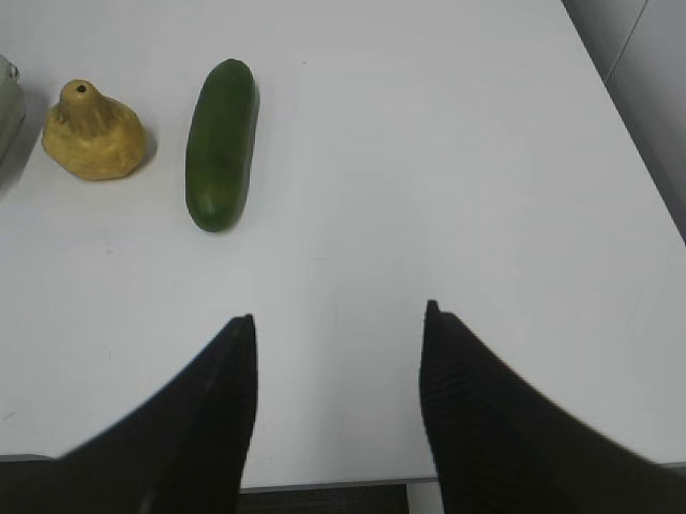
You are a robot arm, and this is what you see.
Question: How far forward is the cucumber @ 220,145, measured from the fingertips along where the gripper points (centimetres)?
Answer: 30.5 centimetres forward.

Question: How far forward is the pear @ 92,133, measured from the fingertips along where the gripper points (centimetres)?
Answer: 29.2 centimetres forward.

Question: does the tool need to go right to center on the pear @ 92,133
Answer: Nope.

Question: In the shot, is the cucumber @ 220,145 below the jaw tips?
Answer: Nope.

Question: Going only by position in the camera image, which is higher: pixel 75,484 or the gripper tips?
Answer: In the camera image, the gripper tips appear higher than pixel 75,484.

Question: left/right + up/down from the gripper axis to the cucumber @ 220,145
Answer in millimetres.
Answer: It's 88 millimetres to the left and 31 millimetres down in the gripper's frame.

